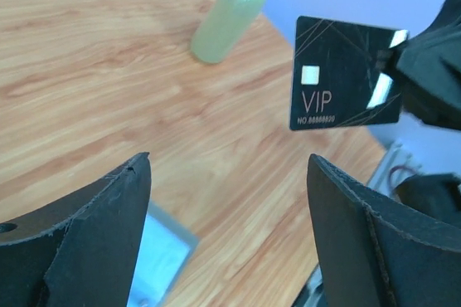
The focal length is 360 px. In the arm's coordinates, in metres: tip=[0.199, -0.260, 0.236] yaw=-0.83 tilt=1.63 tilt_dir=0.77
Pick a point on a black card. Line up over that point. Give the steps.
Black card: pixel (345, 95)
Going straight down, the gripper lands at: (91, 303)
Gap right in the picture ≈ 0.055 m
Gap up in the picture ≈ 0.046 m
Picture right, in the arm's axes = (cos(yaw), sin(yaw)) = (cos(-0.83), sin(-0.83)) = (0.675, -0.738)
Picture up, in the arm's axes = (-sin(yaw), cos(yaw)) = (0.738, 0.675)
Move = gap right * picture right + gap up * picture up = 0.055 * (0.675, -0.738) + 0.046 * (0.738, 0.675) = (0.071, -0.010) m
New position = tip + move = (0.199, -0.260) + (0.071, -0.010) = (0.270, -0.270) m
Distance to move = sqrt(0.071^2 + (-0.010)^2) = 0.072 m
Already lined up (within 0.02 m)? 0.072 >= 0.02, so no
